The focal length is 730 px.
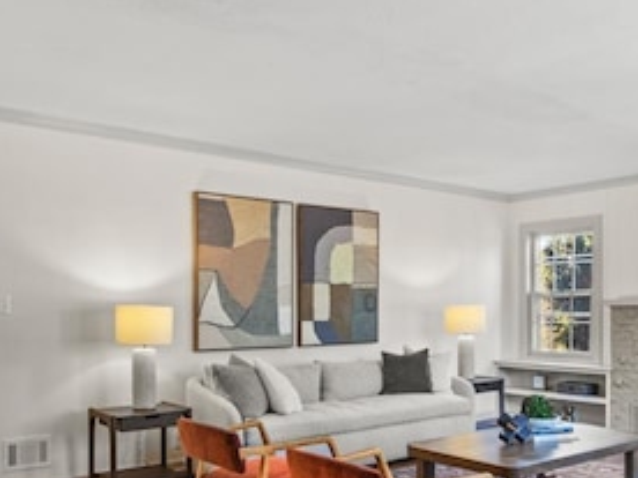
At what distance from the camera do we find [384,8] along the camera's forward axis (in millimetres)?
3312

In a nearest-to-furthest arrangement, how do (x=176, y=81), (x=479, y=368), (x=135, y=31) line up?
(x=135, y=31), (x=176, y=81), (x=479, y=368)

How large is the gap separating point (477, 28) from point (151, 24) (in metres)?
1.49

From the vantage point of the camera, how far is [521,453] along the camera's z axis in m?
3.86

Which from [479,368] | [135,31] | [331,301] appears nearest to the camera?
[135,31]

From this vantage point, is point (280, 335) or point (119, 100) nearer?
point (119, 100)

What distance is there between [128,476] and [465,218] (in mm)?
4529

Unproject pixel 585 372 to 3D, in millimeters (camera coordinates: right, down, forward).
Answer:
(2658, 1350, 7236)

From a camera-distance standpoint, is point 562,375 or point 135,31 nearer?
point 135,31

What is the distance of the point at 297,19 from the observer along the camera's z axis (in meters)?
3.43

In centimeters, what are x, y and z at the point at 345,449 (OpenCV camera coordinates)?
(19, 152, 514)

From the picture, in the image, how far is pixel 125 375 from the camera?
17.2 ft

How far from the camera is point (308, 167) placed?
646 cm

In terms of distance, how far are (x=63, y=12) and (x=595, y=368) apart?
5.80m

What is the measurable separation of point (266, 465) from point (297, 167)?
3.51 meters

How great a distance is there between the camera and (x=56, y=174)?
5045 mm

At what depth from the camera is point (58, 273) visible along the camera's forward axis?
4.99 m

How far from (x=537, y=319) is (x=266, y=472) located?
5396 mm

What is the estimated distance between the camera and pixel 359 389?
6.13m

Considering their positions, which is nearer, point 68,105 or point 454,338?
point 68,105

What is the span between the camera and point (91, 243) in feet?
16.9

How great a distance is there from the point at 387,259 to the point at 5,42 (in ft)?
13.8

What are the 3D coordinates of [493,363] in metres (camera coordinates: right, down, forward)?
(1.89, 1.37, 7.88)
